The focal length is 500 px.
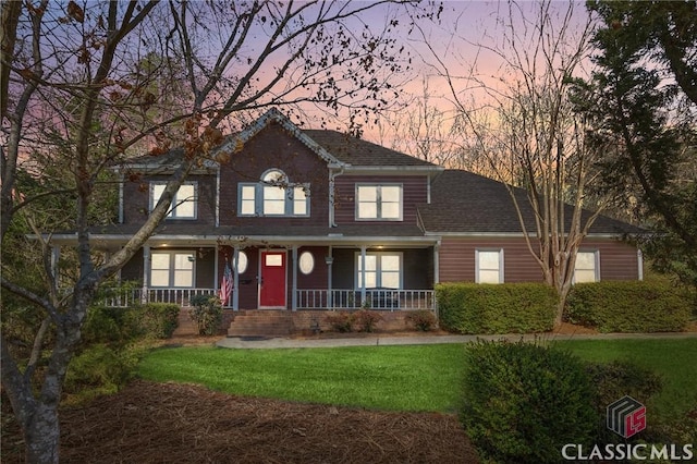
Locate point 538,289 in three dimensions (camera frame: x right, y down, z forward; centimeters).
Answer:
(596, 179, 1577)

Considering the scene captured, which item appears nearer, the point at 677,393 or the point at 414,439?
the point at 414,439

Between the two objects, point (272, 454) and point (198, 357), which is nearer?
point (272, 454)

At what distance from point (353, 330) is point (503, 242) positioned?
7.45 metres

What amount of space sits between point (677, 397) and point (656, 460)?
4.67 metres

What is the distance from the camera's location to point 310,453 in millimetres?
4945

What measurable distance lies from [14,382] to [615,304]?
16.5 metres

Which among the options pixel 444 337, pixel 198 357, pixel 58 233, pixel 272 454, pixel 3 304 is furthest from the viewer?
pixel 58 233

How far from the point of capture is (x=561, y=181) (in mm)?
16719

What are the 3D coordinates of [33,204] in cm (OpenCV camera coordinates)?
(-527, -46, 841)

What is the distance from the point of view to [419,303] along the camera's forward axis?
736 inches

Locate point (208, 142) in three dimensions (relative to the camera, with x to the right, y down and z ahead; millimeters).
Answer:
(-1060, -680, 3807)

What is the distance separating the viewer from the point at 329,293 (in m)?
18.5

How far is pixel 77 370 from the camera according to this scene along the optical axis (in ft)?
23.6

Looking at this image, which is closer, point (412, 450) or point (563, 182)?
point (412, 450)

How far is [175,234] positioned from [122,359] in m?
11.0

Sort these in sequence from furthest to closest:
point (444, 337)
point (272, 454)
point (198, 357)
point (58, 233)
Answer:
1. point (58, 233)
2. point (444, 337)
3. point (198, 357)
4. point (272, 454)

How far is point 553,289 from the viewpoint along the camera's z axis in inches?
626

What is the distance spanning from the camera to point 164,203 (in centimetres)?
462

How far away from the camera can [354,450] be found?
16.6 ft

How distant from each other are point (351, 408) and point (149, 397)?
2.84 m

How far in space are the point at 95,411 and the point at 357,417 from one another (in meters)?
3.36

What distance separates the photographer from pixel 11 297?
7.19m
